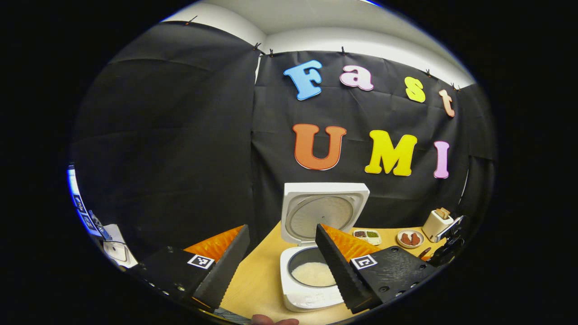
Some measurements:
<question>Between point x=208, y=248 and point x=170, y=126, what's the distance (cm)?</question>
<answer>The real-world distance between point x=208, y=248 and point x=170, y=126 is approximately 58.4 centimeters.</answer>
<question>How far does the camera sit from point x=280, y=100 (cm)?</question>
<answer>The depth of point x=280, y=100 is 82.1 centimeters.</answer>
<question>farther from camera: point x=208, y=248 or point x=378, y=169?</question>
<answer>Of point x=208, y=248 and point x=378, y=169, the one with the larger depth is point x=378, y=169.</answer>
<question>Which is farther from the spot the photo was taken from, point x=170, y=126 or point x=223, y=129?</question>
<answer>As for point x=170, y=126 and point x=223, y=129, the farther away is point x=223, y=129.</answer>
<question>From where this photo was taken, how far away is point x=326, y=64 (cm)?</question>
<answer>Point x=326, y=64 sits 70.9 centimeters from the camera.</answer>
